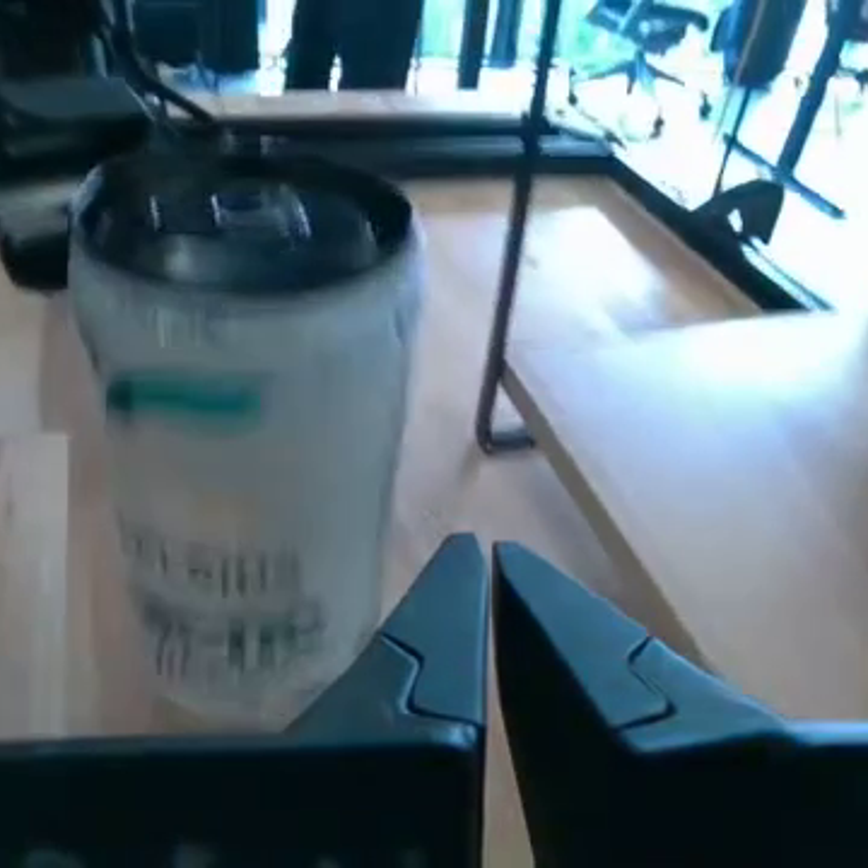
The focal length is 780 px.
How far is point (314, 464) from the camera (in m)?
0.15
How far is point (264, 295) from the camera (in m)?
0.12
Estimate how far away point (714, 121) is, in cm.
332.9
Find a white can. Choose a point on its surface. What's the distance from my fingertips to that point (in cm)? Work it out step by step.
Where the fingertips would meet: pixel (505, 569), depth ≈ 10.9 cm
White can: pixel (247, 317), depth ≈ 12.5 cm
Forward = object depth - fingertip depth = 12.5 - 10.9 = 1.6 cm
Right of the fingertips ≈ -4.0 cm
Down from the fingertips ≈ -3.8 cm
Total distance = sqrt(forward^2 + right^2 + down^2) = sqrt(1.6^2 + (-4.0)^2 + (-3.8)^2) = 5.7 cm
